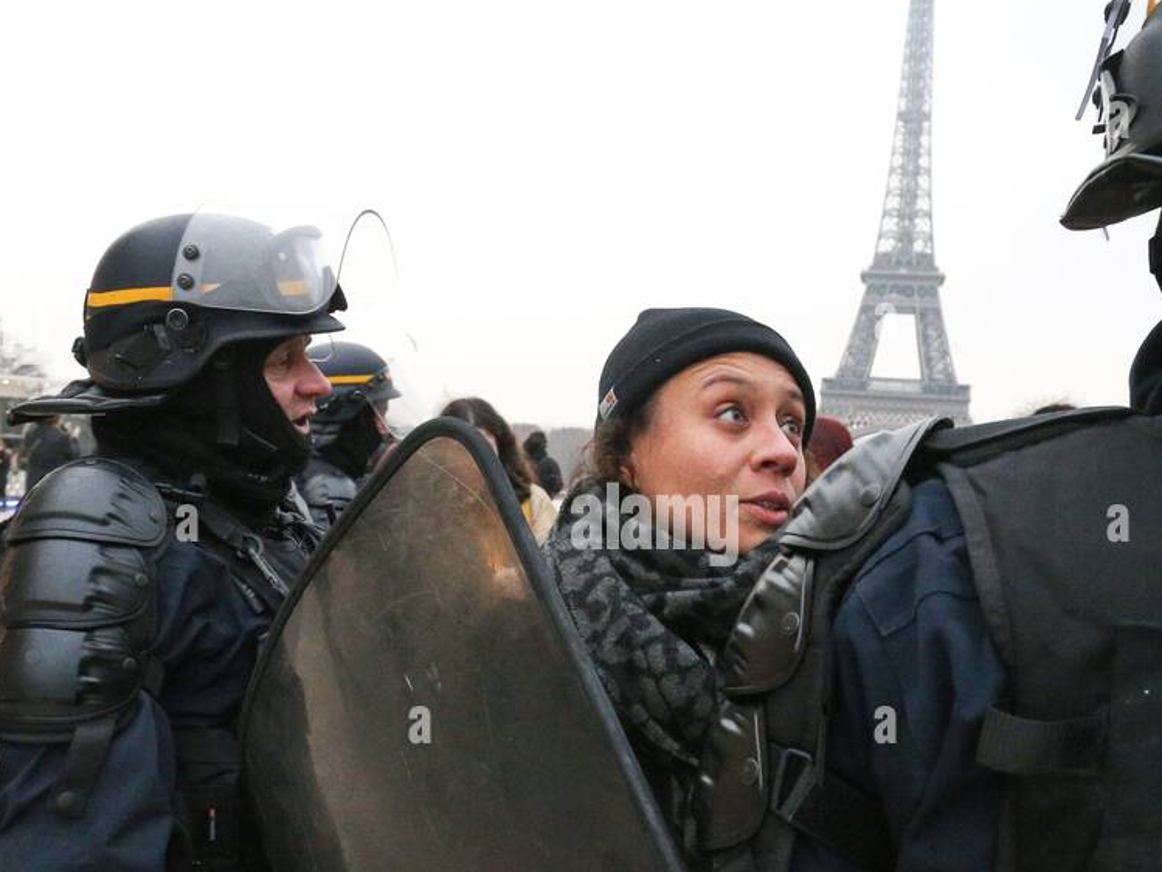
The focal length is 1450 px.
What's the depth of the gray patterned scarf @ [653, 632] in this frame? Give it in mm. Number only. 1493
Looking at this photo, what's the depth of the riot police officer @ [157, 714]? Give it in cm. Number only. 167.3
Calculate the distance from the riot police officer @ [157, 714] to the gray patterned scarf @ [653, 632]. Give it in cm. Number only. 60.9
